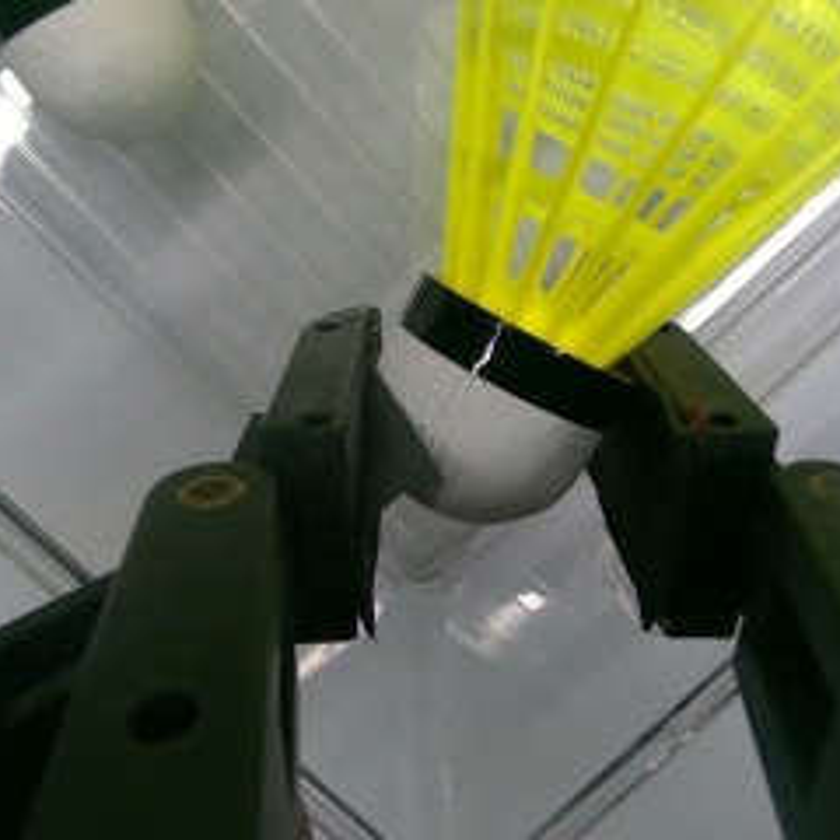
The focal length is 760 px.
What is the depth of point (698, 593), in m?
0.085
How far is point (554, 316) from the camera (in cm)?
9.1
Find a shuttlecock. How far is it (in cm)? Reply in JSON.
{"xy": [99, 54], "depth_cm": 10.0}
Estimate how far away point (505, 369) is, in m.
0.091
